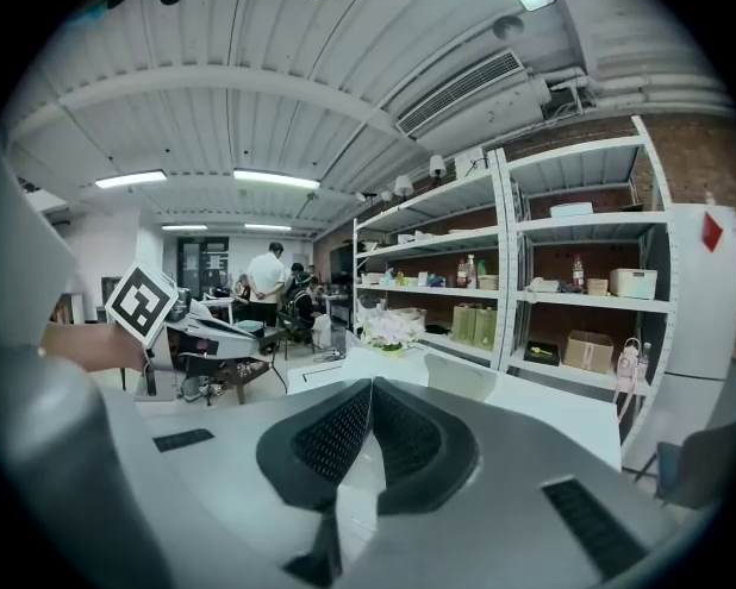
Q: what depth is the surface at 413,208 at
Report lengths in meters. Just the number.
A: 1.781
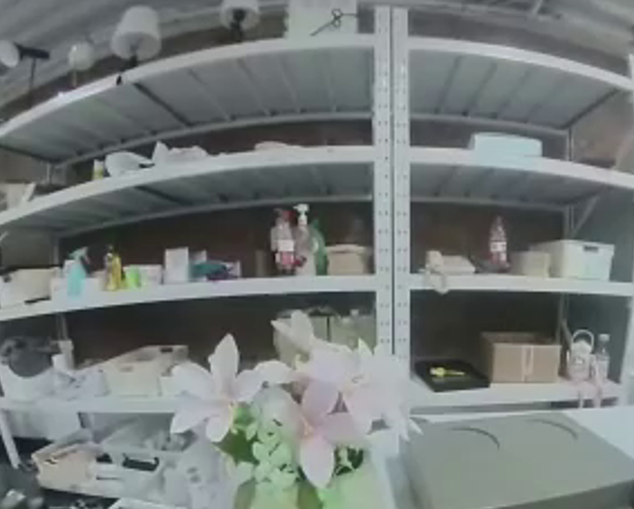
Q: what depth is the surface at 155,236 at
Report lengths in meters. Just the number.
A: 1.944
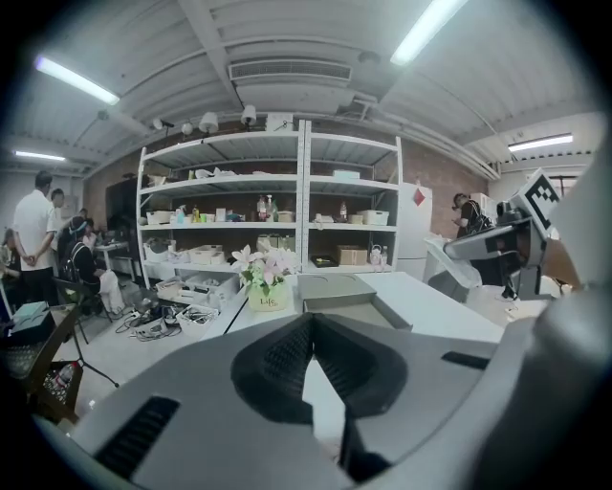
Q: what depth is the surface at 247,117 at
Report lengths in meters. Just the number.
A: 1.104
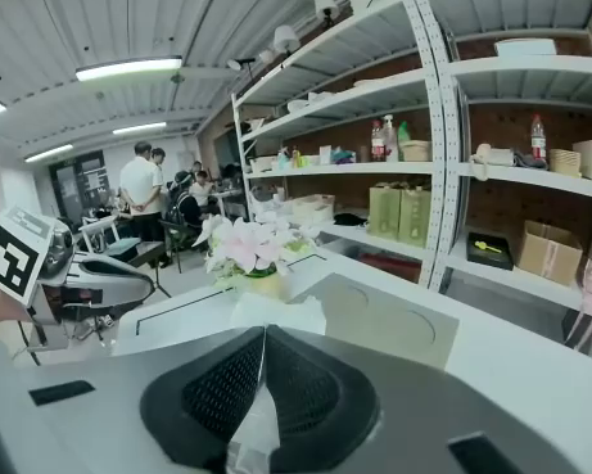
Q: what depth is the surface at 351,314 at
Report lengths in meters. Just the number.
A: 0.285
